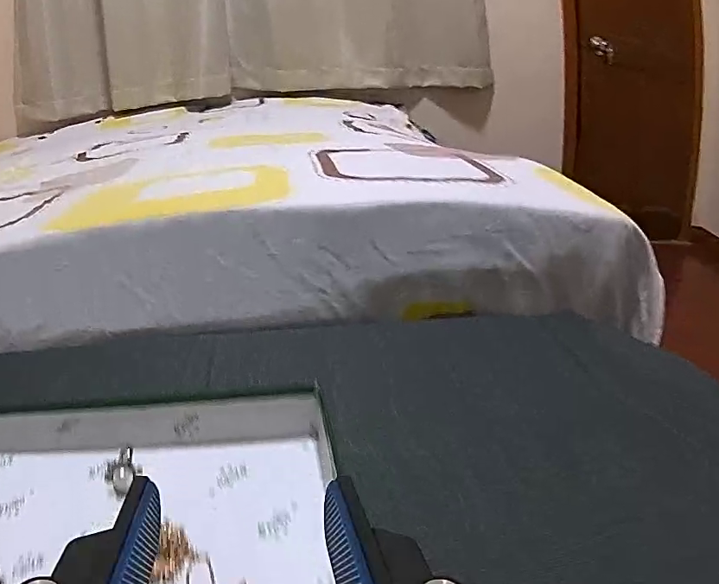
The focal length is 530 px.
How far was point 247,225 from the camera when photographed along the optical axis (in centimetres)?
46.0

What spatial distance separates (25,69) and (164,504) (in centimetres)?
187.2

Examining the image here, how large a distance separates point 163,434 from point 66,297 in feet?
0.812

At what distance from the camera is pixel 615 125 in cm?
194.6

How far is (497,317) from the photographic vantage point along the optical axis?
1.564 feet

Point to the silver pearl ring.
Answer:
(122, 472)

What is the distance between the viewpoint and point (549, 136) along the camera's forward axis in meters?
1.966

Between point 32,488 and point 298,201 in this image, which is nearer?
point 32,488

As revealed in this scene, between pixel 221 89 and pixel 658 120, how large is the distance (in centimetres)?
177.5

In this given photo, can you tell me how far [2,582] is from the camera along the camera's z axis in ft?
0.593

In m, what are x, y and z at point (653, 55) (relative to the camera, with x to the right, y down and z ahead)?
(1.286, -1.009, 1.843)

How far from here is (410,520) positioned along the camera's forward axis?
24.8cm

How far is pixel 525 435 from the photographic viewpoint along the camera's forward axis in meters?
0.310

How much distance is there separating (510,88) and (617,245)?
1555 mm

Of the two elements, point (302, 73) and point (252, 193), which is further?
point (302, 73)

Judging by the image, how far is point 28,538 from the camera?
209 millimetres

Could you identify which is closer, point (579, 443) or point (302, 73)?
point (579, 443)

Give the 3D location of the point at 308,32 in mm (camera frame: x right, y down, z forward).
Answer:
(-126, -858, 1608)
